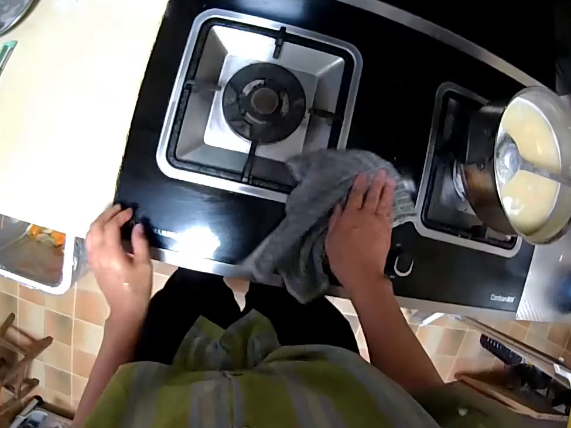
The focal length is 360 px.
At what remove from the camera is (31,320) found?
1.190 metres

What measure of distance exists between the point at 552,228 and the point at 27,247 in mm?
1048

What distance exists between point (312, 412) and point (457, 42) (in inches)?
25.81

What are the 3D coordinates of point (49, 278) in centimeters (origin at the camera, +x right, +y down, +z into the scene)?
(-44.7, 12.5, 57.3)

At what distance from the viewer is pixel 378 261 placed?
473mm

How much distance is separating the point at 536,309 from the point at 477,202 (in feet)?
1.350

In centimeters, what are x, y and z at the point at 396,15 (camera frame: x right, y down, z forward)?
(20.5, -35.6, 56.0)

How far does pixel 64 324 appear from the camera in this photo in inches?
49.20

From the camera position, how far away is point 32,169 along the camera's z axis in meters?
0.496

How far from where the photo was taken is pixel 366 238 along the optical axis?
485mm

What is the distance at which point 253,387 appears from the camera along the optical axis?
0.979 ft

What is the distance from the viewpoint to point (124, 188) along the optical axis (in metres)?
0.736

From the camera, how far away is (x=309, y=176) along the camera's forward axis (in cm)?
52.0

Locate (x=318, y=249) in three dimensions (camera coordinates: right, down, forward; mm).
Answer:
(49, 52, 529)

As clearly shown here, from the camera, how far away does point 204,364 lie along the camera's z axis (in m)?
0.402
